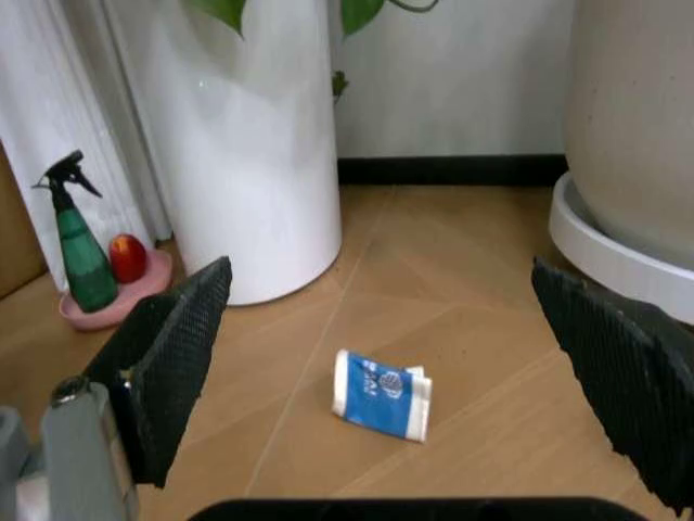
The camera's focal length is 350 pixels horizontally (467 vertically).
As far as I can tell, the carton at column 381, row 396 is 41.7 centimeters from the camera.
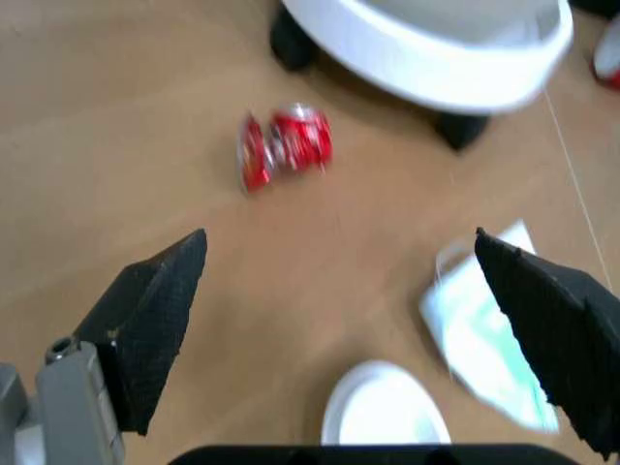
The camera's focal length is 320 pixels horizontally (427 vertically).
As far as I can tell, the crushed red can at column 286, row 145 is 29.0 centimeters from the camera.
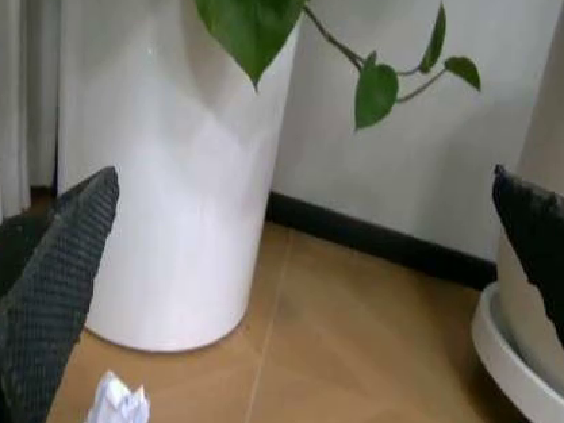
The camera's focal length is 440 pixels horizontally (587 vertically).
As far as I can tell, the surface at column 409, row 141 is 103.4 centimeters from the camera.
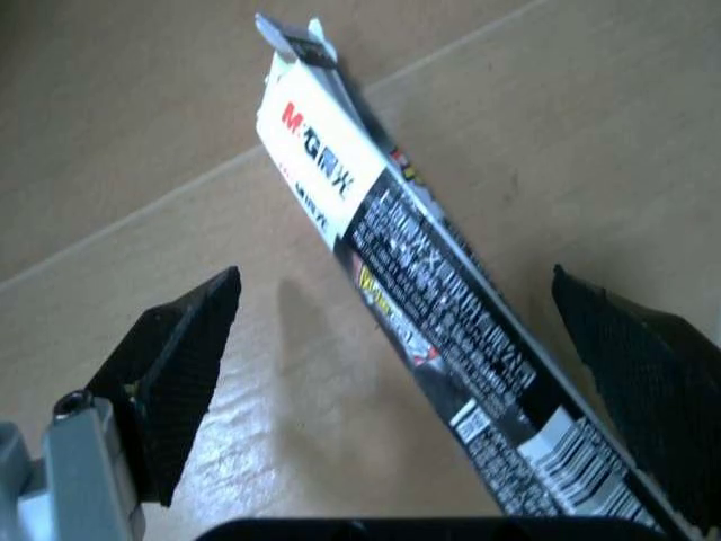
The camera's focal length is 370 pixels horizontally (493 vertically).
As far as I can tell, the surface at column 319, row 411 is 13.7 centimeters from the camera.
